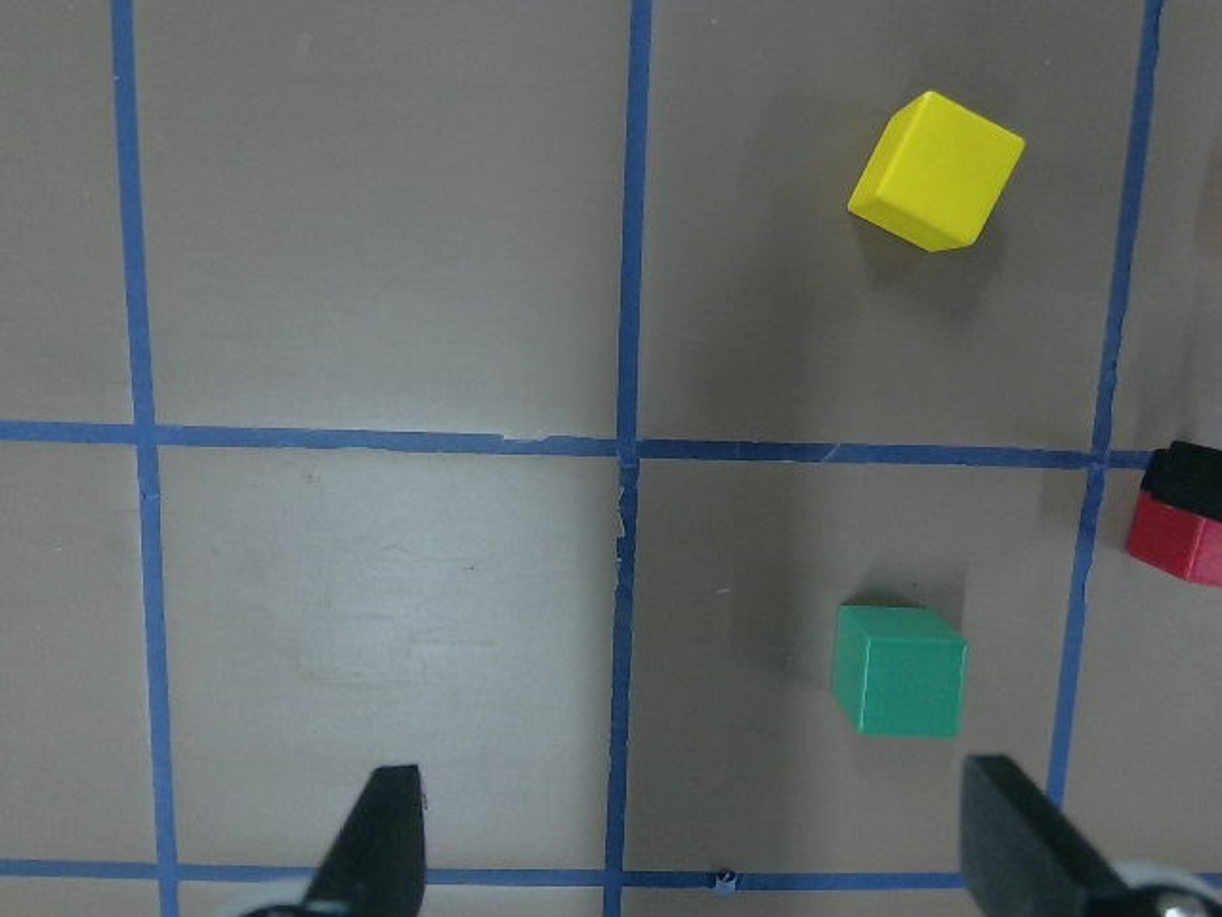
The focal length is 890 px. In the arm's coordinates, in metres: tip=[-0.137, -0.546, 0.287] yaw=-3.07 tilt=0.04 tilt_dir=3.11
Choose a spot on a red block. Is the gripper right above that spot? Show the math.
Red block: at (1173, 539)
Spot straight below the gripper: (624, 507)
Gap right in the picture: about 0.265 m
Gap up in the picture: about -0.019 m
Picture right, in the arm's axes = (cos(yaw), sin(yaw)) = (cos(-3.07), sin(-3.07)) = (-0.997, -0.072)
Picture up, in the arm's axes = (-sin(yaw), cos(yaw)) = (0.072, -0.997)
Move = gap right * picture right + gap up * picture up = 0.265 * (-0.997, -0.072) + (-0.019) * (0.072, -0.997) = (-0.266, 0.000) m
Target = tip + move = (-0.137, -0.546) + (-0.266, 0.000) = (-0.403, -0.546) m
Length of the move = sqrt((-0.266)^2 + 0.000^2) = 0.266 m
Lined up (within 0.02 m)? 0.266 >= 0.02, so no
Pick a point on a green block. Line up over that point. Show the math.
Green block: at (902, 660)
Spot straight below the gripper: (624, 507)
Gap right in the picture: about 0.127 m
Gap up in the picture: about -0.069 m
Picture right, in the arm's axes = (cos(yaw), sin(yaw)) = (cos(-3.07), sin(-3.07)) = (-0.997, -0.072)
Picture up, in the arm's axes = (-sin(yaw), cos(yaw)) = (0.072, -0.997)
Move = gap right * picture right + gap up * picture up = 0.127 * (-0.997, -0.072) + (-0.069) * (0.072, -0.997) = (-0.132, 0.060) m
Target = tip + move = (-0.137, -0.546) + (-0.132, 0.060) = (-0.269, -0.486) m
Length of the move = sqrt((-0.132)^2 + 0.060^2) = 0.145 m
Lined up before the move (within 0.02 m)? 0.145 >= 0.02, so no
